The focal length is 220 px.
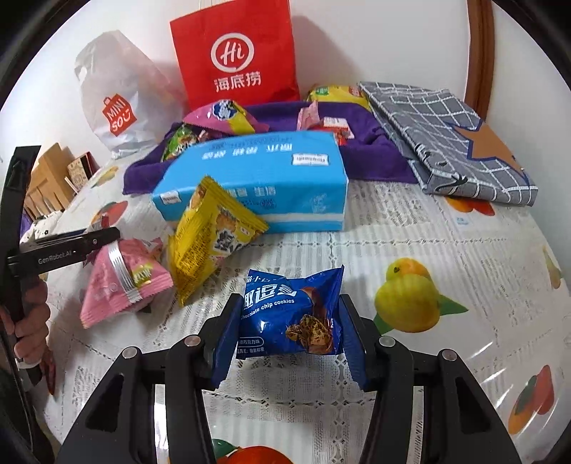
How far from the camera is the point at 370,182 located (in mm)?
226

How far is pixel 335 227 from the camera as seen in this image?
177mm

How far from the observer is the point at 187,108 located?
39.0cm

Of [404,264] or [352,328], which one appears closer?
[352,328]

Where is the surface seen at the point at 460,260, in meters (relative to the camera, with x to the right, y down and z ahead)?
(0.151, 0.015, 0.151)

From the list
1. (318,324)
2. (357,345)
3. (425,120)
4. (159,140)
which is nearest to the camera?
(357,345)

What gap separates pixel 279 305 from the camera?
10.4cm

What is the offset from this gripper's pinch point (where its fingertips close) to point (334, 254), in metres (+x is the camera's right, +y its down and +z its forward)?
(0.034, -0.027, 0.039)

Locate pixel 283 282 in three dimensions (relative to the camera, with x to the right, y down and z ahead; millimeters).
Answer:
(-3, 21, 114)

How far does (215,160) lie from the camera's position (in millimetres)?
165

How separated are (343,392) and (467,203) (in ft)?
0.795

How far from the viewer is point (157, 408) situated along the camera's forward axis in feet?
0.309

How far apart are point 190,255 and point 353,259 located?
0.390 ft

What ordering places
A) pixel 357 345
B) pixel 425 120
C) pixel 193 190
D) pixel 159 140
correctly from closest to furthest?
pixel 357 345
pixel 193 190
pixel 425 120
pixel 159 140

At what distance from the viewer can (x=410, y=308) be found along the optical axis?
131 mm

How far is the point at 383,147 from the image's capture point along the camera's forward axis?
0.207 meters

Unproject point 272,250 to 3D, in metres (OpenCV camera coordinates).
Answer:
(-0.014, 0.006, 0.176)

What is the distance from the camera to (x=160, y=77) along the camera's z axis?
1.019 ft

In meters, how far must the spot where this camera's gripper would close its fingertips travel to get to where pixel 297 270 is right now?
0.037

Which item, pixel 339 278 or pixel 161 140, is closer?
pixel 339 278

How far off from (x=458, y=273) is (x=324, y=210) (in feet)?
0.417

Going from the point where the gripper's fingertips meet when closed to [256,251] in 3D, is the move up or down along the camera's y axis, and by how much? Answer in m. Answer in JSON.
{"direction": "up", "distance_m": 0.030}

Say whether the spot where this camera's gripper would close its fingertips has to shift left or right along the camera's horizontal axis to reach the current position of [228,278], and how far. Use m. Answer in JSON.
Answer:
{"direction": "left", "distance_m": 0.048}

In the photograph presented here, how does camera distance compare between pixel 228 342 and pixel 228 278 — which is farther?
pixel 228 278

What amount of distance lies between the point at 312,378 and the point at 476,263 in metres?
0.172

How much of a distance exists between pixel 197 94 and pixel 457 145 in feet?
1.602

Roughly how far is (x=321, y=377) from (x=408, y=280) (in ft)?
0.309
